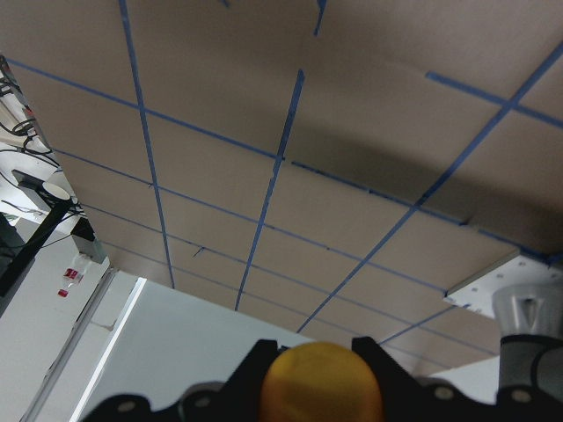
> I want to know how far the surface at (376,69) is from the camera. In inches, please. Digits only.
17.0
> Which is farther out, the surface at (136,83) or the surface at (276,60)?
surface at (136,83)
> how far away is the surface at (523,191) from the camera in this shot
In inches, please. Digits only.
18.8
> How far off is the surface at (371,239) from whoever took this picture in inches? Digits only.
24.8
